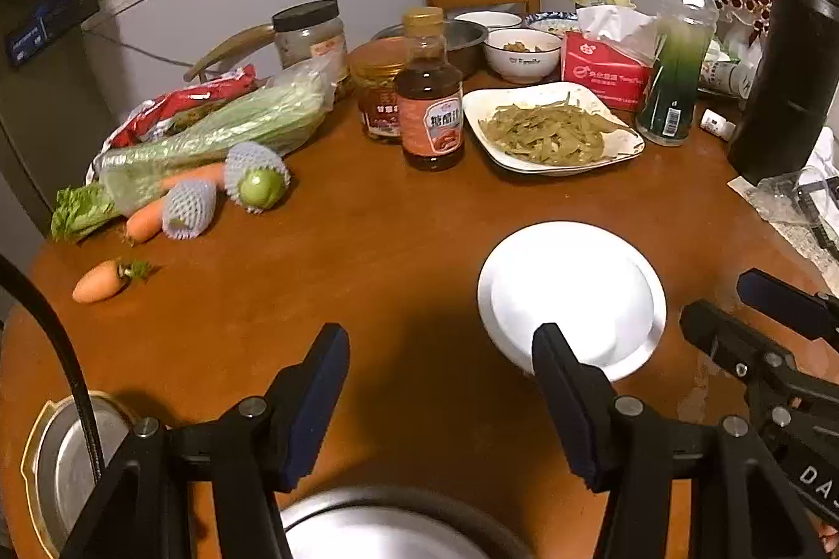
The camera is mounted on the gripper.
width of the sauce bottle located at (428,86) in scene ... 5.7 centimeters
